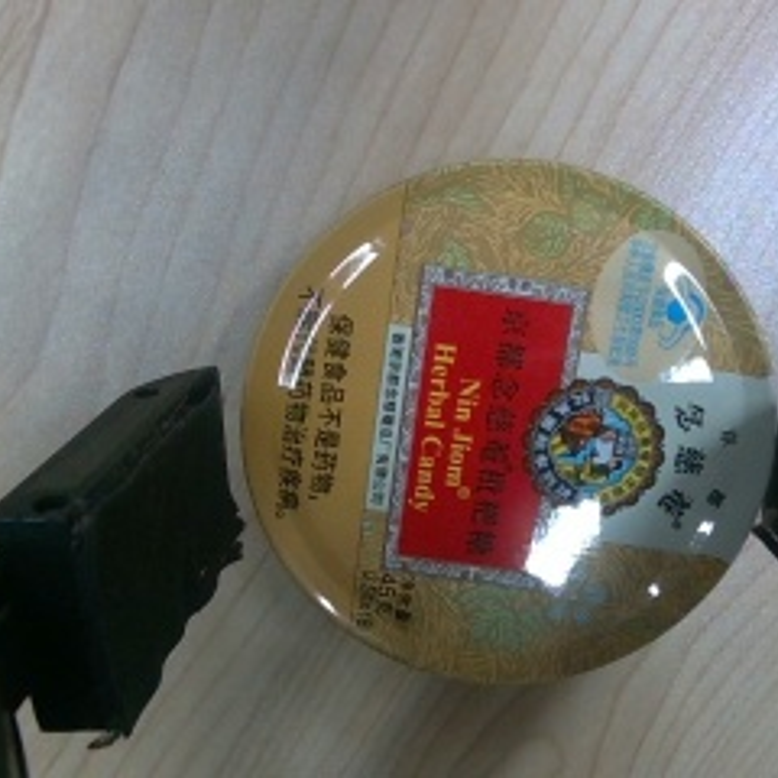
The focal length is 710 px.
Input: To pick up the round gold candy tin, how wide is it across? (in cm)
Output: 6.5
